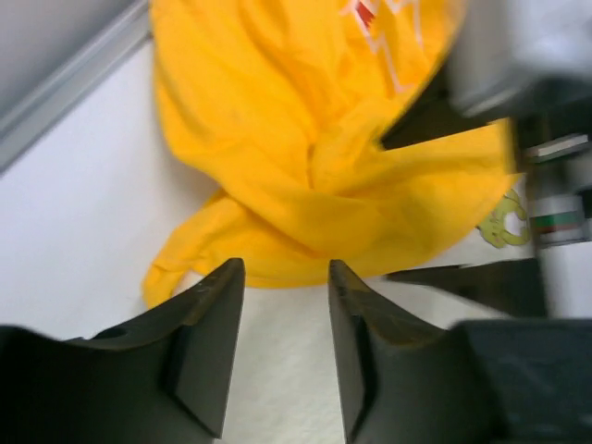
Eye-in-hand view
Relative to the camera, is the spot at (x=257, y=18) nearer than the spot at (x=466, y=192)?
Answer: no
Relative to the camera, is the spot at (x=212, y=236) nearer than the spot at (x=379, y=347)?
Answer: no
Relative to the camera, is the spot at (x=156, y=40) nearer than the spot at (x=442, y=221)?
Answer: no
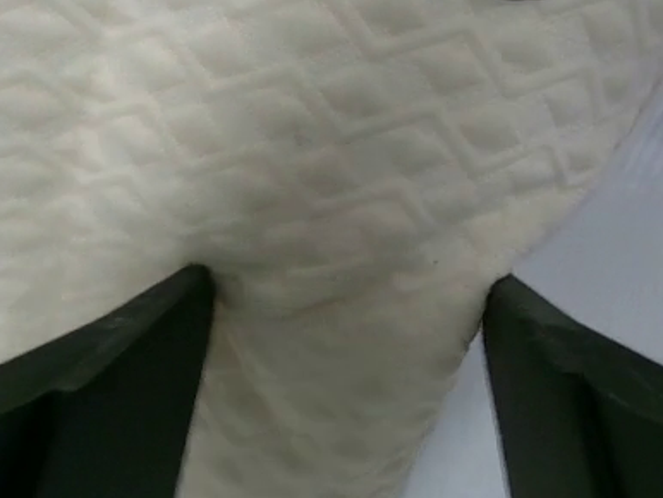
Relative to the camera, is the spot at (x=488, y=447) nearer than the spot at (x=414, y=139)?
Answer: no
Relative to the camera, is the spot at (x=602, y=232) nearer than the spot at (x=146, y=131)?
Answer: no
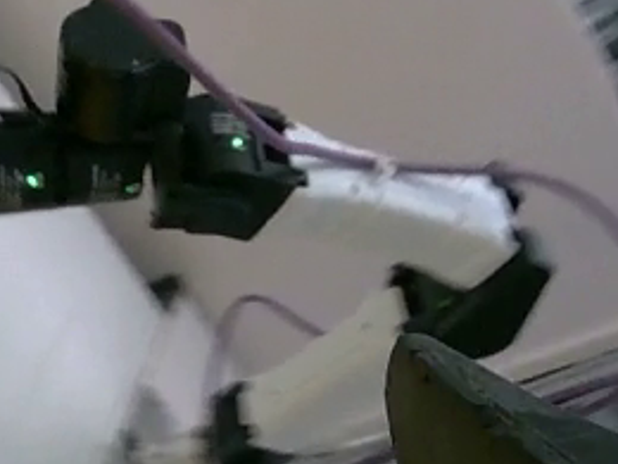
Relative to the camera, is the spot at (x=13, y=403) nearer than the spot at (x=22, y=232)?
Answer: yes
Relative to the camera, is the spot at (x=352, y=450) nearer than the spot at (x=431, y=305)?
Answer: no
